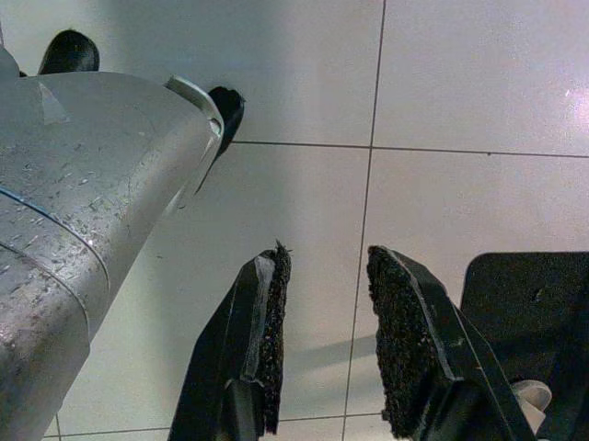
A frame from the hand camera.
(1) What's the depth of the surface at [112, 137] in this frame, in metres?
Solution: 0.125 metres
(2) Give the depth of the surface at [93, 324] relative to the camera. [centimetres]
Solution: 9.5 centimetres
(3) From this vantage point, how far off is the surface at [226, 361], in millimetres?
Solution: 70 millimetres
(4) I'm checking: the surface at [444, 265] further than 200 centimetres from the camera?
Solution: no
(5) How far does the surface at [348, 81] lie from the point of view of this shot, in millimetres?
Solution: 624 millimetres
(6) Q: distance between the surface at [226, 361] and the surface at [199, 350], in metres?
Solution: 0.007 metres
